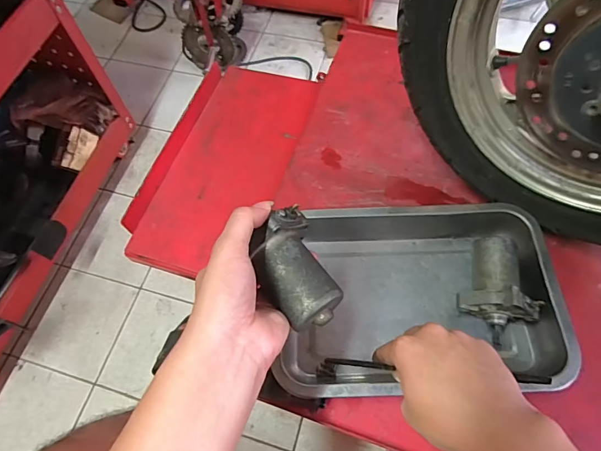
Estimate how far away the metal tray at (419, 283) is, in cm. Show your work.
Opposite edges: (273, 362), (582, 354)
Actual size ≈ 35.3 cm
Size in the image = sqrt((582 - 273)^2 + (362 - 354)^2) = 309 px
Focal length ≈ 410 px
Depth = focal length * actual size / size in the image = 410 * 35.3 / 309 = 46.8 cm
